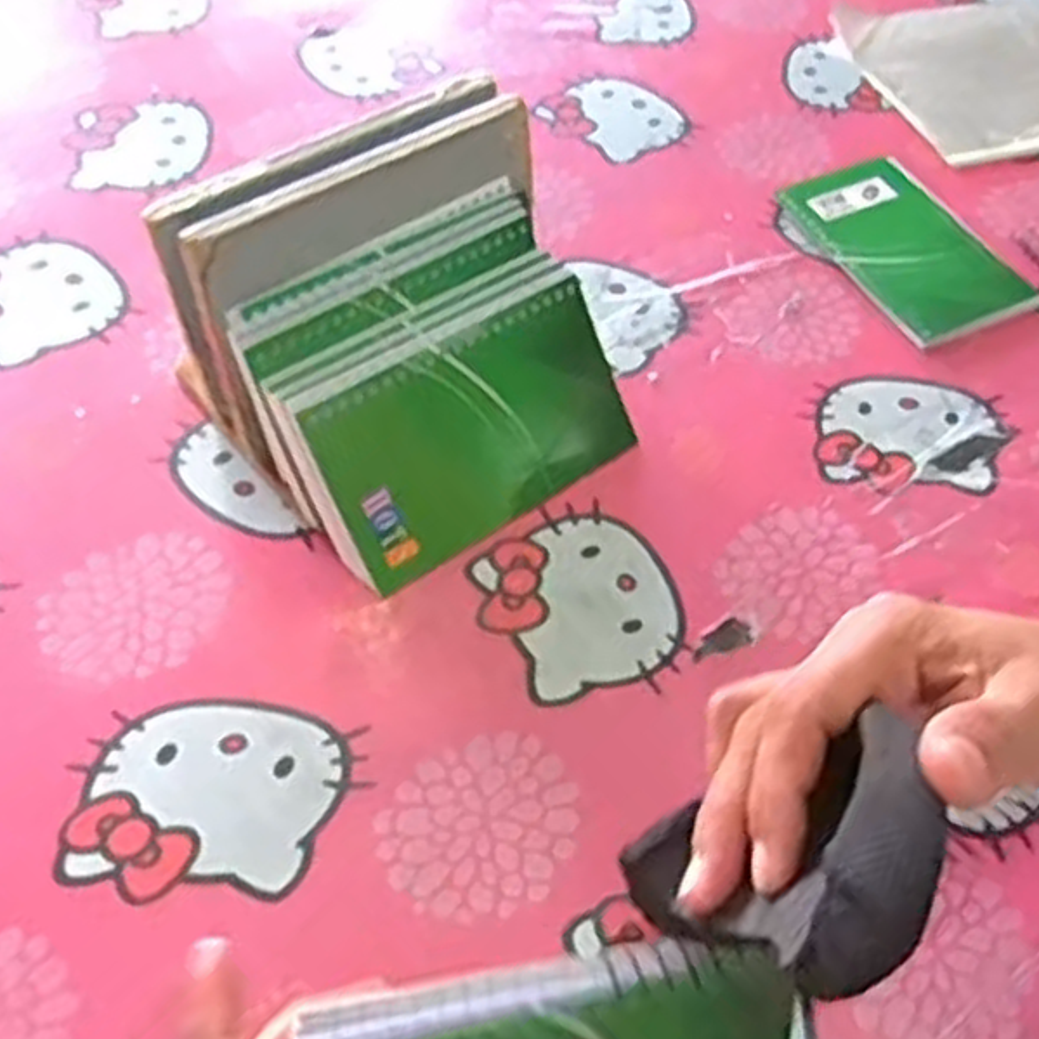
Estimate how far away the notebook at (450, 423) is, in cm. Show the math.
Edge pixels: (302, 497), (604, 352)
True span ≈ 13.4 cm
Span in the image = √((604 − 302)² + (497 − 352)²) = 335 px
Focal length ≈ 1150 px
Depth = focal length × true span / span in the image = 1150 × 13.4 / 335 = 46.0 cm
